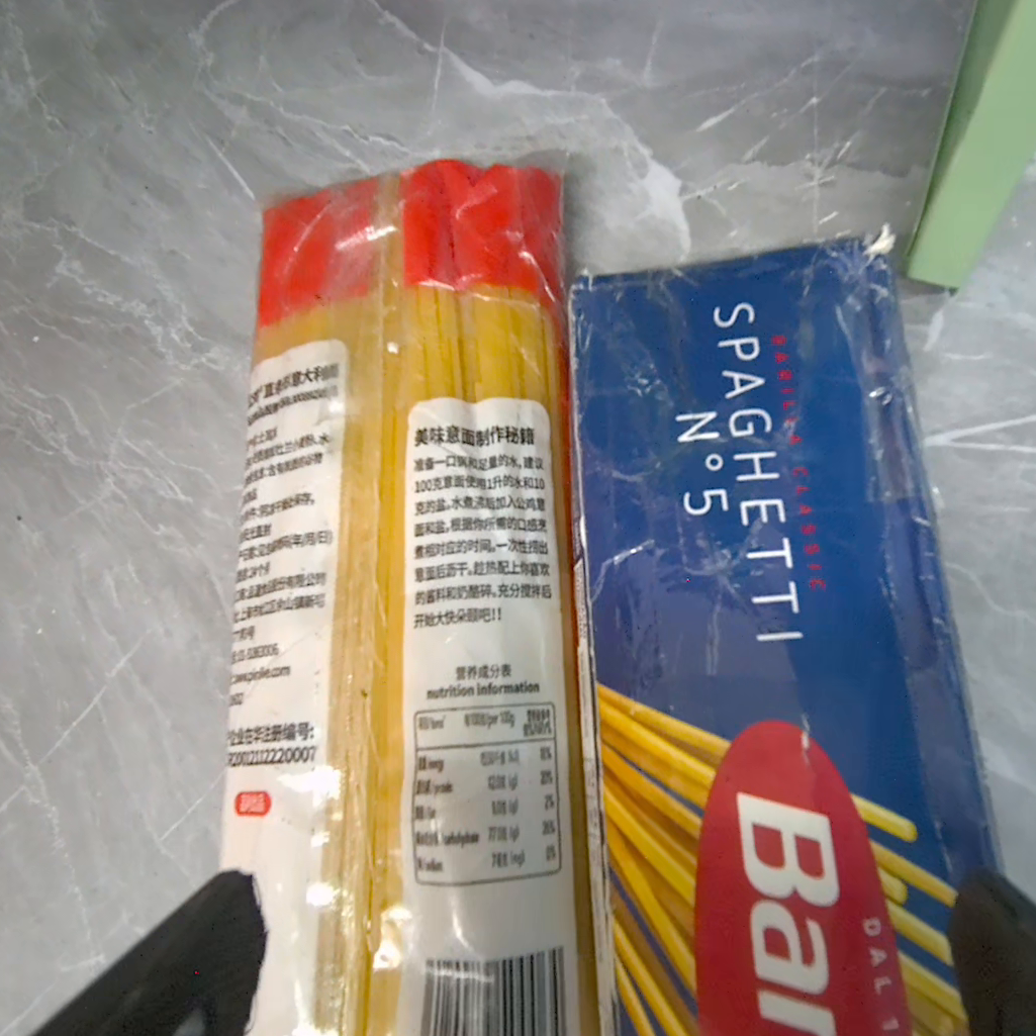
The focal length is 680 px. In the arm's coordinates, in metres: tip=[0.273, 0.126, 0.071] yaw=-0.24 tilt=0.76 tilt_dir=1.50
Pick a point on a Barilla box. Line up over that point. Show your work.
Barilla box: at (789, 769)
Spot straight below the gripper: (629, 867)
Gap right in the image ≈ 0.028 m
Gap up in the image ≈ 0.015 m
Image right, in the arm's axes = (cos(yaw), sin(yaw)) = (cos(-0.24), sin(-0.24)) = (0.971, -0.238)
Image up, in the arm's axes = (-sin(yaw), cos(yaw)) = (0.238, 0.971)
Move = gap right × image right + gap up × image up = 0.028 × (0.971, -0.238) + 0.015 × (0.238, 0.971) = (0.031, 0.008) m
New position = tip + move = (0.273, 0.126) + (0.031, 0.008) = (0.304, 0.134) m
Length of the move = √(0.031² + 0.008²) = 0.032 m
Lined up to begin with (within 0.02 m)? 0.032 ≥ 0.02, so no
